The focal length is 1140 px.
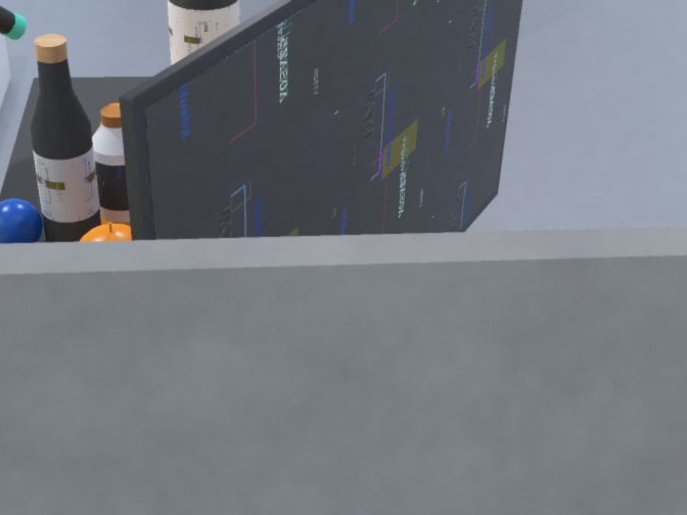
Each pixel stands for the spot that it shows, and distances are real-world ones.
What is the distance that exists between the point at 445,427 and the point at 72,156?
0.759 m

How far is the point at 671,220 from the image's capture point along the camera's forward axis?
2.638m

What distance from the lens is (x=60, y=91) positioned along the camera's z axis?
112.3cm

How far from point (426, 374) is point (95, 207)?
80.4 centimetres

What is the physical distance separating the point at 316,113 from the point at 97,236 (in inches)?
17.71

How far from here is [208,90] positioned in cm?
60.9

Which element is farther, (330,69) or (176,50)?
(176,50)

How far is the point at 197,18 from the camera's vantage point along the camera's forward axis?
1.378 m

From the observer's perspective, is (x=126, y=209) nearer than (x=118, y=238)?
No

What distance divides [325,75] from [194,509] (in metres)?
0.327

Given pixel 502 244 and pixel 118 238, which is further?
pixel 118 238

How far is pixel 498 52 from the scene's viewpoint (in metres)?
1.016

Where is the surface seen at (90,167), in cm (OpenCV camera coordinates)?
(-26.1, -9.3, 117.6)

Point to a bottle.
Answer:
(62,148)

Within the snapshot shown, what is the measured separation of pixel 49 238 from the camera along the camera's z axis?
1.213m

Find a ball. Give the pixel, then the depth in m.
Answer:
(14,223), 1.180 m

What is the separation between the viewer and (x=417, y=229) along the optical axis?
970 millimetres

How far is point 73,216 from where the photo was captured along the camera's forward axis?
1.188m

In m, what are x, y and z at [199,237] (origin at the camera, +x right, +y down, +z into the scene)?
(-0.082, -0.011, 0.649)
